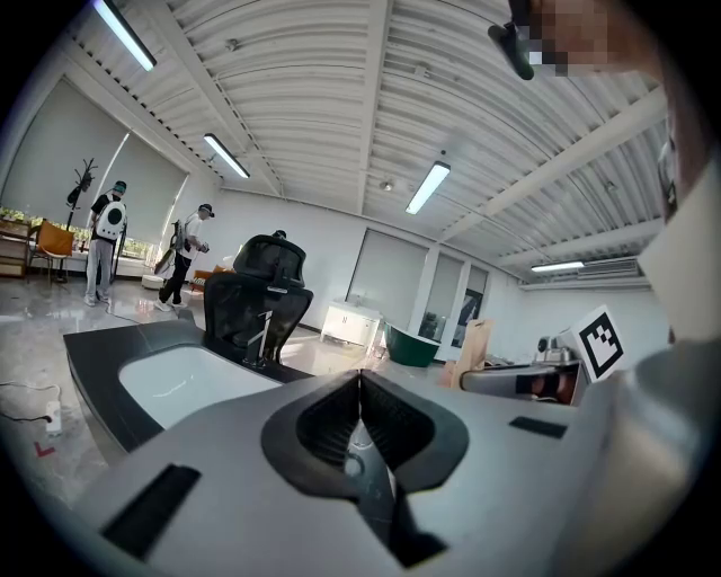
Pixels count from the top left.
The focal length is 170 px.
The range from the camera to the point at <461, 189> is 6.8ft.
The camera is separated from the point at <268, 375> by 1.5ft.
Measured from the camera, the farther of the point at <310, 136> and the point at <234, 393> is the point at <310, 136>.
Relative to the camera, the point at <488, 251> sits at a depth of 11.8ft.
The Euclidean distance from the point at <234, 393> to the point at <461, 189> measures 9.9ft.
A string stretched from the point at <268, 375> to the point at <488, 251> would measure 15.7ft.
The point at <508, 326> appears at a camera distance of 12.6ft.
